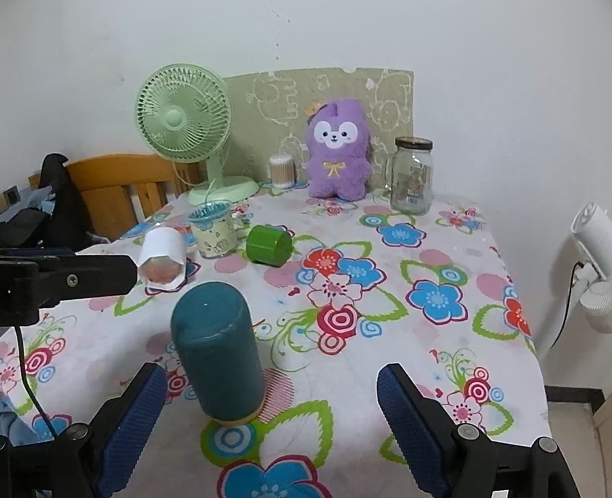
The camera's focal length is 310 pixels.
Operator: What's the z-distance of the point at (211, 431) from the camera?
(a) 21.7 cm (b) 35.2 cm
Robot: a
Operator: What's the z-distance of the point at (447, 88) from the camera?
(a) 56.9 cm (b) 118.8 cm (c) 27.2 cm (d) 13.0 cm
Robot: a
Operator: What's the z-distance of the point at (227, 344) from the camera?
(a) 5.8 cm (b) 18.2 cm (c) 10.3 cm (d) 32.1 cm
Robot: b
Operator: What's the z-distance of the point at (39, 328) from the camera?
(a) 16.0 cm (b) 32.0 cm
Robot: b
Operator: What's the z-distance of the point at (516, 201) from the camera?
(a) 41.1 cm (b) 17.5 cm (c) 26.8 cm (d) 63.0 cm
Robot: d
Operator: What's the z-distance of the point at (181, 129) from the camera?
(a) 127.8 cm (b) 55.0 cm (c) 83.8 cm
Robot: b
